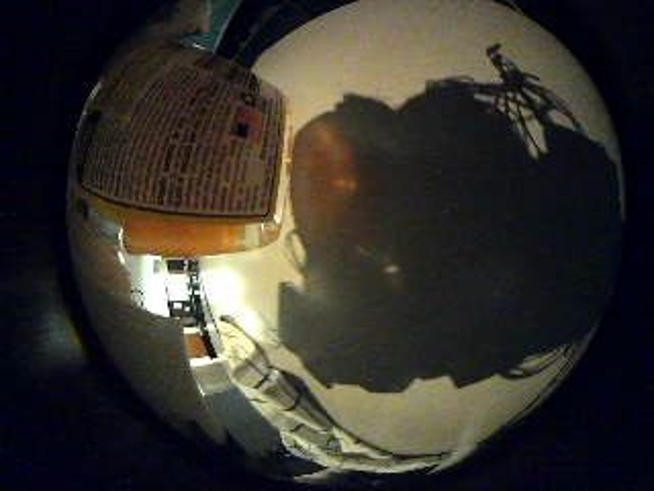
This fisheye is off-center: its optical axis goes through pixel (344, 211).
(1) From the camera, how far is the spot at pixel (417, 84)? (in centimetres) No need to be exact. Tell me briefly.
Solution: Somewhere near 6 cm.
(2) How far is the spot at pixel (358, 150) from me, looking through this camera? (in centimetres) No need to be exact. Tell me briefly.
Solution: 8 cm, roughly.
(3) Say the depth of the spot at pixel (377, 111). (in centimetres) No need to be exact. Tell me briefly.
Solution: The spot at pixel (377, 111) sits about 7 cm away.
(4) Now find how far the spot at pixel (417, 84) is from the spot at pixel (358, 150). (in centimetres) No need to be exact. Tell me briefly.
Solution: Best guess: 5 cm.
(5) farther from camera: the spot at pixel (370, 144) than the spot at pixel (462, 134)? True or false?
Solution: True.
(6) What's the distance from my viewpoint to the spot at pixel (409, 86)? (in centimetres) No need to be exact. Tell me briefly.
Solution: 6 cm, roughly.
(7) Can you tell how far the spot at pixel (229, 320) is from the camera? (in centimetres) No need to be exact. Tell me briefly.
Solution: It's about 17 cm away.
